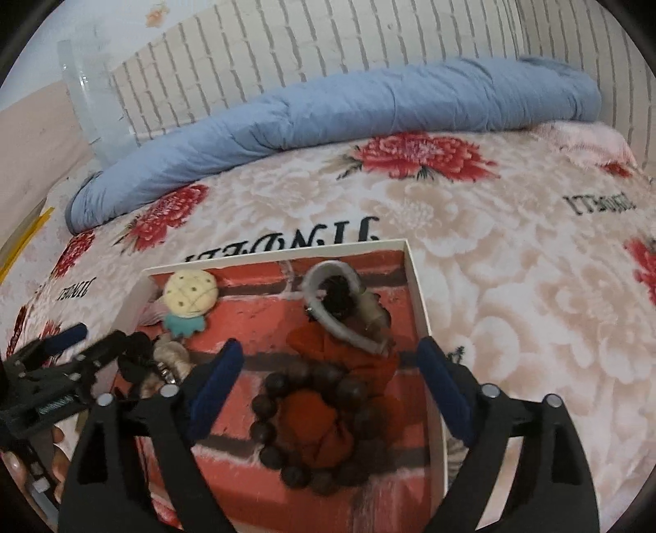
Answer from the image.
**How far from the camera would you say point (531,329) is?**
approx. 0.155 m

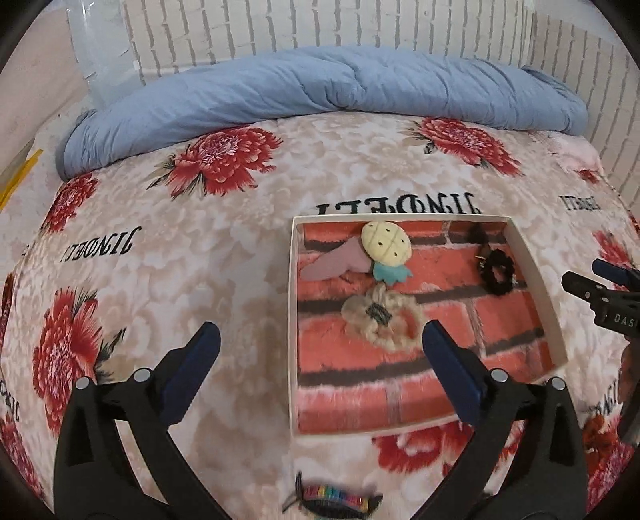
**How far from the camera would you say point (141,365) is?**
approx. 0.215 m

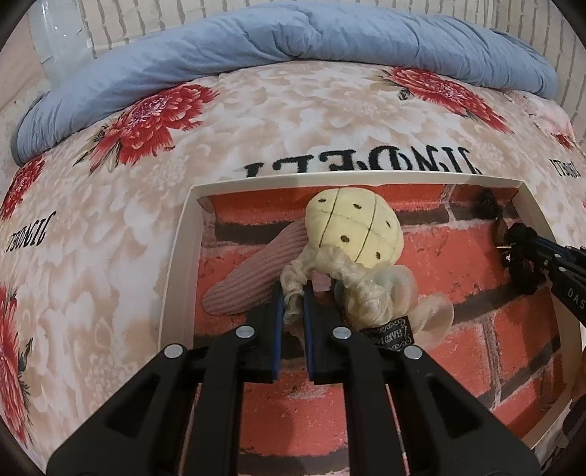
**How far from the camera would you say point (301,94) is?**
approx. 0.285 m

